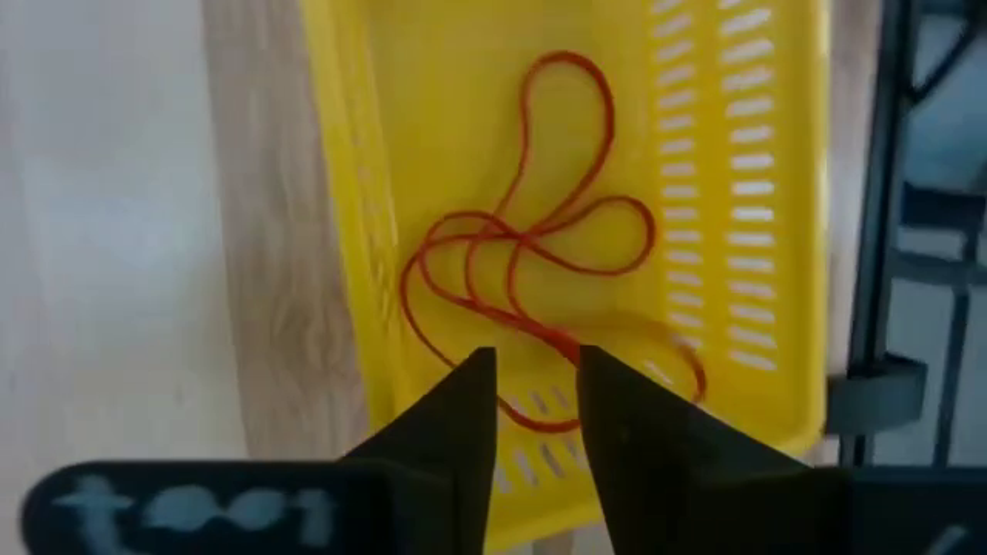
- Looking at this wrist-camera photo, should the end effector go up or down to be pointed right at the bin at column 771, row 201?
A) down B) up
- B) up
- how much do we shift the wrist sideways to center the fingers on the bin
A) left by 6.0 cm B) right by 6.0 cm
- B) right by 6.0 cm
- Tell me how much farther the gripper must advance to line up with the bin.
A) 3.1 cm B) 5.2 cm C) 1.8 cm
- A) 3.1 cm
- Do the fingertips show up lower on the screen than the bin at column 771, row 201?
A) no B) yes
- B) yes
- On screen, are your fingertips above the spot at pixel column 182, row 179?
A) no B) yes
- A) no
